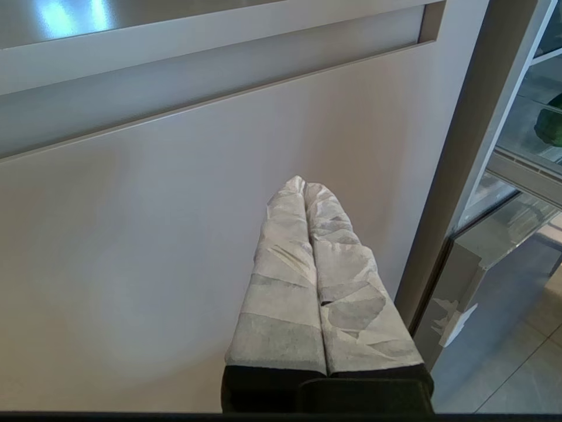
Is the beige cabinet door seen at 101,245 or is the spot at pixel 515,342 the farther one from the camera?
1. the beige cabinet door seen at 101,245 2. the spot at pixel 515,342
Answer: 2.
